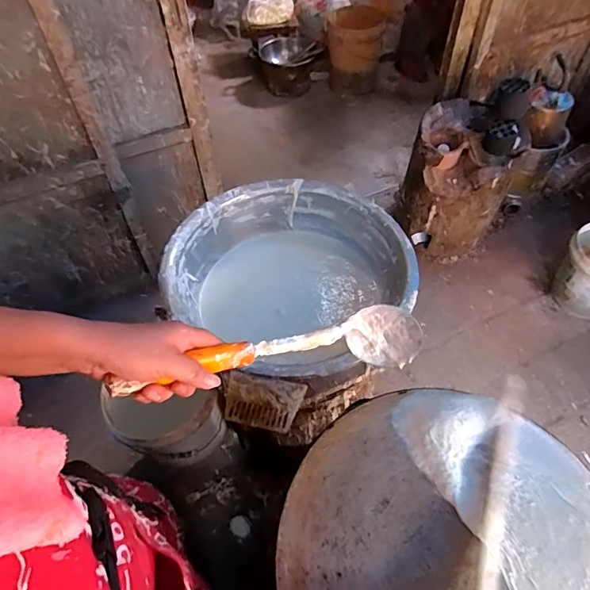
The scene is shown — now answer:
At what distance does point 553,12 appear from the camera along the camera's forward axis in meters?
1.781

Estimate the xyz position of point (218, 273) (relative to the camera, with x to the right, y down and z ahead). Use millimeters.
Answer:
(-182, -52, 1067)

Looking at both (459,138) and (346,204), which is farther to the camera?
(459,138)

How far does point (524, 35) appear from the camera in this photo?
1.788m

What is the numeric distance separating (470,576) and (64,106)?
4.462 ft

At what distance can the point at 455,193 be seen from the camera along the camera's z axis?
1629mm

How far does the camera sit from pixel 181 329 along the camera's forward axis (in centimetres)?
42.4

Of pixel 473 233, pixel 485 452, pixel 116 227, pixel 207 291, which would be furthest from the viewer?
pixel 473 233

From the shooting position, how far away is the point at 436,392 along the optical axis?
57.0 cm

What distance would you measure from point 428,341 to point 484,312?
0.251 meters

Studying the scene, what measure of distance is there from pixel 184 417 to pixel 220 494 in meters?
0.462

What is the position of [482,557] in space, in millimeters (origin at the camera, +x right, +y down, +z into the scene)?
(185, 259, 441)

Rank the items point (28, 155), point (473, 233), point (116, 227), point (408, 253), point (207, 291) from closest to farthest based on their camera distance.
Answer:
point (408, 253) < point (207, 291) < point (28, 155) < point (116, 227) < point (473, 233)

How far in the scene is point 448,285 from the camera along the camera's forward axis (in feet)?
5.766

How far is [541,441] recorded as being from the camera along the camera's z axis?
53.6 cm

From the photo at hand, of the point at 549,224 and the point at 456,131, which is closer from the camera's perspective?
the point at 456,131

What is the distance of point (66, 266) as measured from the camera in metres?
1.593

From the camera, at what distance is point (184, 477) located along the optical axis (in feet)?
4.395

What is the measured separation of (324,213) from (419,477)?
71.6 centimetres

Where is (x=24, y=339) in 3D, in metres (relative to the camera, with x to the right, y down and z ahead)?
(-0.221, 0.036, 0.367)

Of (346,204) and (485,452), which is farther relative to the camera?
(346,204)

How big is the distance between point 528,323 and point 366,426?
1.355 meters

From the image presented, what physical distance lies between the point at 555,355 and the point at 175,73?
5.118ft
